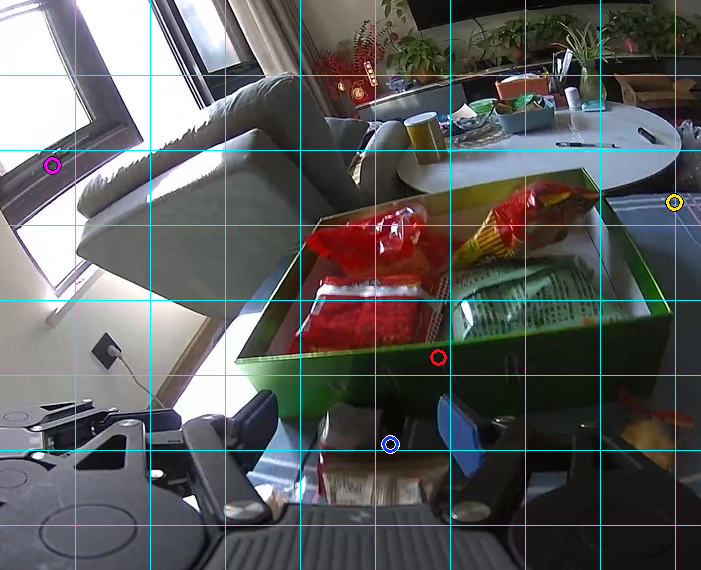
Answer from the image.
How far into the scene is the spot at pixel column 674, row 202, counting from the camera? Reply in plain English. The spot at pixel column 674, row 202 is at a depth of 11.3 in.
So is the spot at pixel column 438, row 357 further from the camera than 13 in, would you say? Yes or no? no
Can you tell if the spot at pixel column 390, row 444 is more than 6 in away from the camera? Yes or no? yes
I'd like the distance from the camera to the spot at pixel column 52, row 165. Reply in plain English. Seen from the camera, the spot at pixel column 52, row 165 lies at a depth of 35.6 in.
